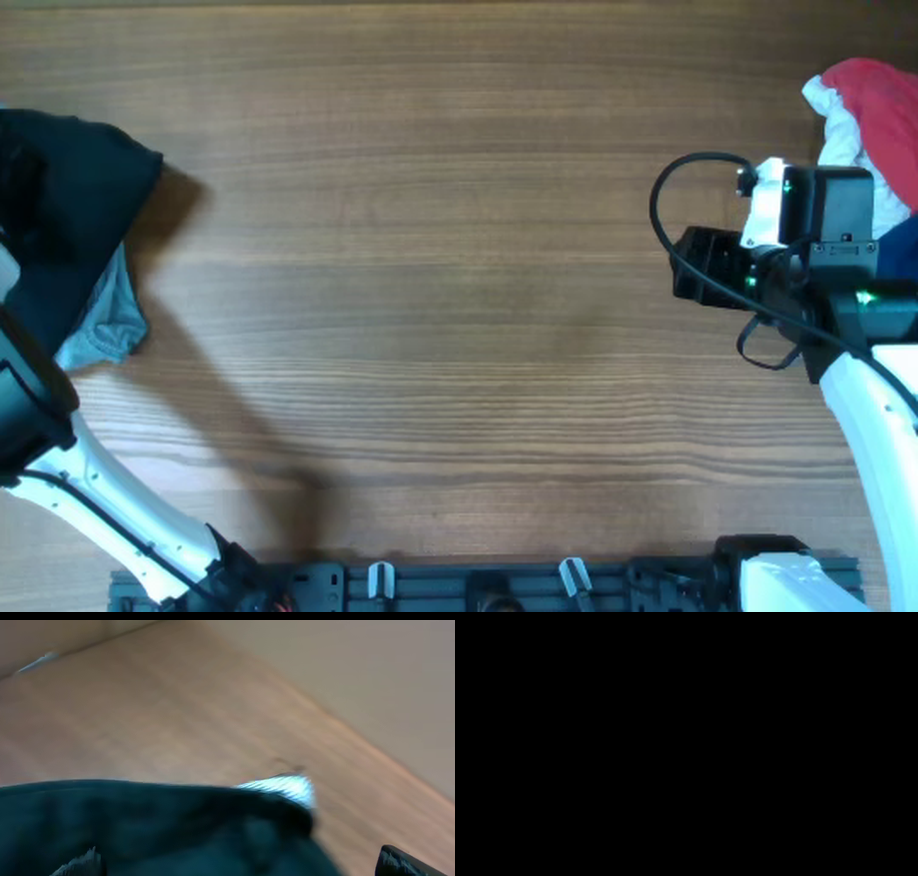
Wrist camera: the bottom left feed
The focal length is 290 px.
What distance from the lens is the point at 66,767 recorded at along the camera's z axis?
221 millimetres

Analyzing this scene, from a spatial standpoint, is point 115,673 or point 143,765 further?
point 115,673

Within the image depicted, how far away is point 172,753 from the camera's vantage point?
0.25 m

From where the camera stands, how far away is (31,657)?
269mm

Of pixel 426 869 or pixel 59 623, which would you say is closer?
pixel 426 869

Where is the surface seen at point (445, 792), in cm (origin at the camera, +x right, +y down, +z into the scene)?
(24.2, 4.9, 29.9)

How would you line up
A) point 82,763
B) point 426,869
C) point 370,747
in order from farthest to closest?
1. point 370,747
2. point 82,763
3. point 426,869

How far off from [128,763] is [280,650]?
21.1 cm

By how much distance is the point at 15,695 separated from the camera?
24.7cm

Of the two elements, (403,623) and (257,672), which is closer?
(403,623)

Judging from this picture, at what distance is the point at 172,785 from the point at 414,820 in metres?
0.24

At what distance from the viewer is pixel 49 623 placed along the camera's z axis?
26.5 cm

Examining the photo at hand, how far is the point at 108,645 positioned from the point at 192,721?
0.13m

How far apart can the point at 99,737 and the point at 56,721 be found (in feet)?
0.12

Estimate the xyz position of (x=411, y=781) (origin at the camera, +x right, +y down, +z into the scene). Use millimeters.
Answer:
(209, 38, 309)

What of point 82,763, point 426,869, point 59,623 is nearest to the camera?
point 426,869

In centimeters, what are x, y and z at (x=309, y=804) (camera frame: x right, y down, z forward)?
(7.6, 5.2, 25.6)

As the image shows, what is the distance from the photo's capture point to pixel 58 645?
28.1 cm

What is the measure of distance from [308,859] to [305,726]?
0.493 feet

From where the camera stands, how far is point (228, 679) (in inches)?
13.12

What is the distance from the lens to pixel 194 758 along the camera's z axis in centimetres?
25.5

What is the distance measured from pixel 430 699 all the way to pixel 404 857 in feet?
0.80

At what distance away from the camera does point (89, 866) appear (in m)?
0.09
